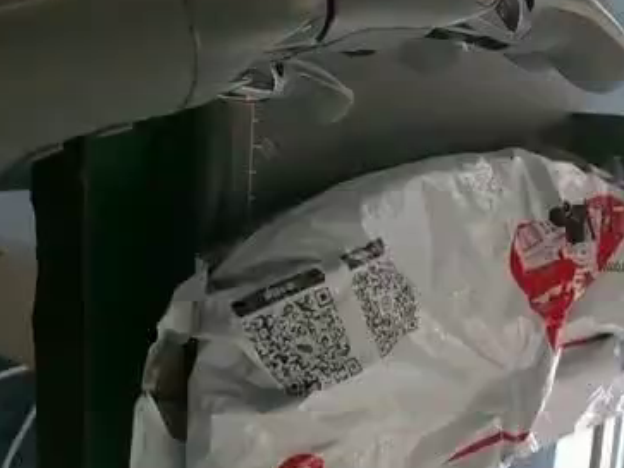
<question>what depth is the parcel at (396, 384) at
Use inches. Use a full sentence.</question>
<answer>The range from the camera to the parcel at (396, 384) is 10.7 inches.</answer>
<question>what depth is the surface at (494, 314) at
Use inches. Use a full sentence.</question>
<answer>The range from the camera to the surface at (494, 314) is 12.2 inches.</answer>
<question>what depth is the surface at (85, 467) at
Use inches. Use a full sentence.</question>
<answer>The range from the camera to the surface at (85, 467) is 11.9 inches.</answer>
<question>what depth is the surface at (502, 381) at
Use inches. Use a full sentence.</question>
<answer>The range from the camera to the surface at (502, 381) is 12.0 inches.</answer>
